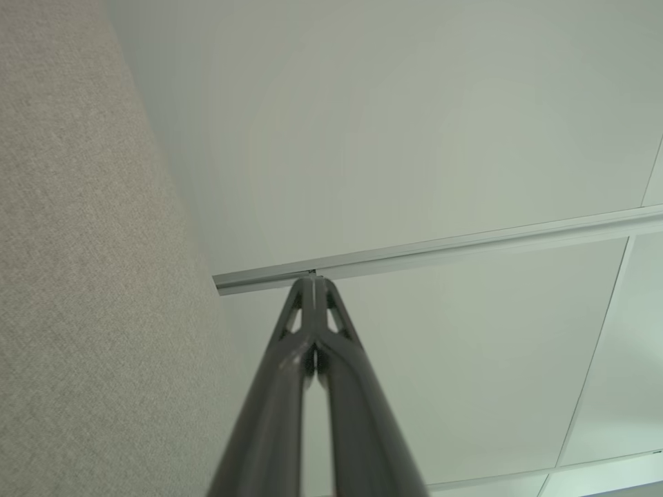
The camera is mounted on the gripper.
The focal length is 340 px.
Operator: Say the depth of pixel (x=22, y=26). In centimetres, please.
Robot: around 19.9 centimetres
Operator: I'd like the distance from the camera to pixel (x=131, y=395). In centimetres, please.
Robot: around 22.9 centimetres
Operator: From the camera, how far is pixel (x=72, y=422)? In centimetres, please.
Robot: around 17.6 centimetres
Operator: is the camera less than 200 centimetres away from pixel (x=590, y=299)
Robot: yes
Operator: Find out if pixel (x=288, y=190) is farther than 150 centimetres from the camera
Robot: no
